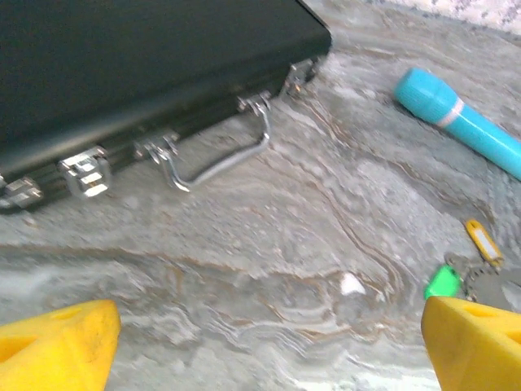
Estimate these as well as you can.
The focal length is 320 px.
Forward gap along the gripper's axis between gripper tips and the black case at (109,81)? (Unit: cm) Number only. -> 13.5
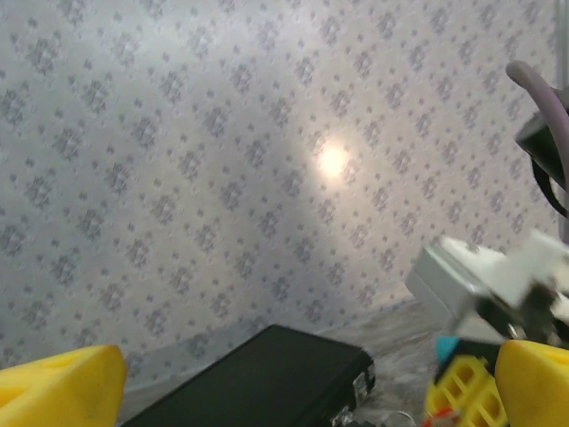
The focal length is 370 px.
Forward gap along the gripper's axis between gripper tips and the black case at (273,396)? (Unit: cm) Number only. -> 25.9
